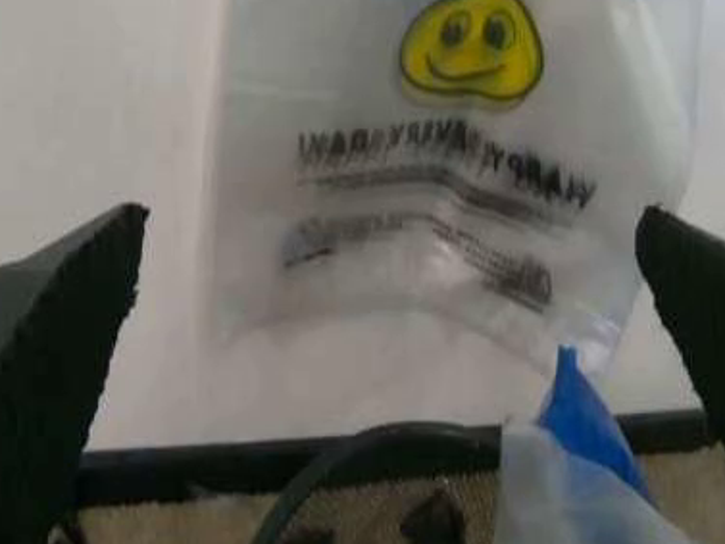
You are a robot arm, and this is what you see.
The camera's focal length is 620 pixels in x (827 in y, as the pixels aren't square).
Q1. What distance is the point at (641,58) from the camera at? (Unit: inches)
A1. 15.0 in

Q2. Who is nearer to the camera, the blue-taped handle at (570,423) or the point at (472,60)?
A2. the blue-taped handle at (570,423)

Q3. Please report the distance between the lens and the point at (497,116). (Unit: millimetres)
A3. 422 mm

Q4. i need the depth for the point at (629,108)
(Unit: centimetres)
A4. 39.5 cm

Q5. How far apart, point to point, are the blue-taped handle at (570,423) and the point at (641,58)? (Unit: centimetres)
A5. 17.2 cm

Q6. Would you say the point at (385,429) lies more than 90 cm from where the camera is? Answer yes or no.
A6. no

